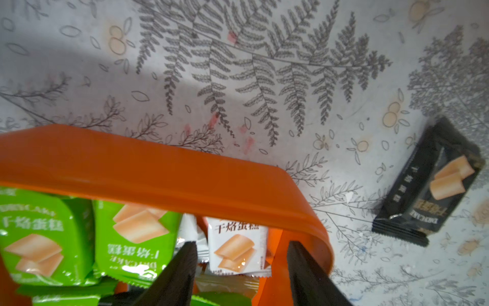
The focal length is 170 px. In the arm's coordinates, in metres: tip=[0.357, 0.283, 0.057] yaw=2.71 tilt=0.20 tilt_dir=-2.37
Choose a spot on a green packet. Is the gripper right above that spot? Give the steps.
Green packet: pixel (46, 223)
Going straight down, the gripper lands at: (240, 220)
Gap right in the image ≈ -0.107 m
Gap up in the image ≈ 0.015 m
Image right, in the arm's axes = (cos(yaw), sin(yaw)) = (cos(2.71), sin(2.71)) = (-0.908, 0.418)
Image up, in the arm's axes = (-sin(yaw), cos(yaw)) = (-0.418, -0.908)
Move = gap right · image right + gap up · image up = -0.107 · (-0.908, 0.418) + 0.015 · (-0.418, -0.908) = (0.091, -0.058) m
Target = tip + move = (0.357, 0.283) + (0.091, -0.058) = (0.448, 0.225) m
Length of the move = √(0.091² + (-0.058)²) = 0.108 m
Lined up (within 0.02 m)? 0.108 ≥ 0.02, so no
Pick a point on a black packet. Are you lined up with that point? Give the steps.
Black packet: pixel (435, 179)
Going straight down, the gripper lands at: (240, 220)
Gap right in the image ≈ 0.139 m
Gap up in the image ≈ 0.026 m
Image right, in the arm's axes = (cos(yaw), sin(yaw)) = (cos(2.71), sin(2.71)) = (-0.908, 0.418)
Image up, in the arm's axes = (-sin(yaw), cos(yaw)) = (-0.418, -0.908)
Move = gap right · image right + gap up · image up = 0.139 · (-0.908, 0.418) + 0.026 · (-0.418, -0.908) = (-0.137, 0.034) m
Target = tip + move = (0.357, 0.283) + (-0.137, 0.034) = (0.220, 0.317) m
Length of the move = √((-0.137)² + 0.034²) = 0.141 m
Lined up (within 0.02 m)? 0.141 ≥ 0.02, so no
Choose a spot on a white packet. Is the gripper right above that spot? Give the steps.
White packet: pixel (236, 239)
Going straight down, the gripper lands at: (240, 220)
Gap right in the image ≈ -0.003 m
Gap up in the image ≈ -0.016 m
Image right, in the arm's axes = (cos(yaw), sin(yaw)) = (cos(2.71), sin(2.71)) = (-0.908, 0.418)
Image up, in the arm's axes = (-sin(yaw), cos(yaw)) = (-0.418, -0.908)
Move = gap right · image right + gap up · image up = -0.003 · (-0.908, 0.418) + (-0.016) · (-0.418, -0.908) = (0.009, 0.013) m
Target = tip + move = (0.357, 0.283) + (0.009, 0.013) = (0.366, 0.296) m
Length of the move = √(0.009² + 0.013²) = 0.016 m
Lined up (within 0.02 m)? 0.016 < 0.02, so yes
